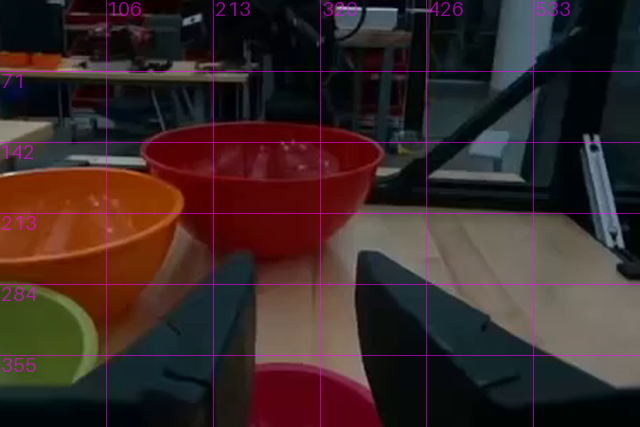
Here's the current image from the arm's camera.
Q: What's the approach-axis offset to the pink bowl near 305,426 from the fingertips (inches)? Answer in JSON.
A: {"result_in": 6.3}
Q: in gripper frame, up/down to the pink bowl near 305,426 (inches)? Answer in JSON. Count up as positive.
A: {"up_in": -7.5}
